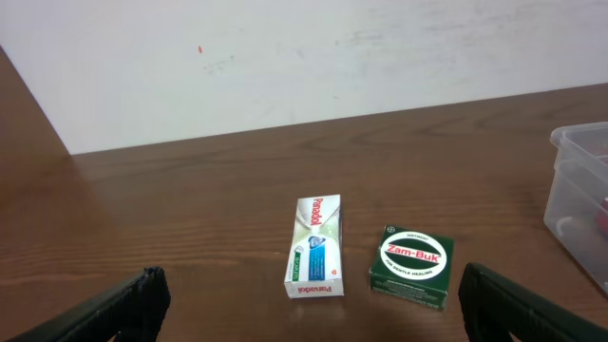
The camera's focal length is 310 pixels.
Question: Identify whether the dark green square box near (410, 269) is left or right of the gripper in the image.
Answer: right

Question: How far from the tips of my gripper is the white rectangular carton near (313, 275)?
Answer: 18.2 cm

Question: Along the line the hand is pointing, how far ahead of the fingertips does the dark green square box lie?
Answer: 12.7 cm

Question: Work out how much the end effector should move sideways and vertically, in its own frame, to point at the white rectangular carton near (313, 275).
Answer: 0.8 cm right, then 12.7 cm down

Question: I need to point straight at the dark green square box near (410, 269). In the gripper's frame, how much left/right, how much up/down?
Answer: 8.9 cm right, then 11.6 cm down

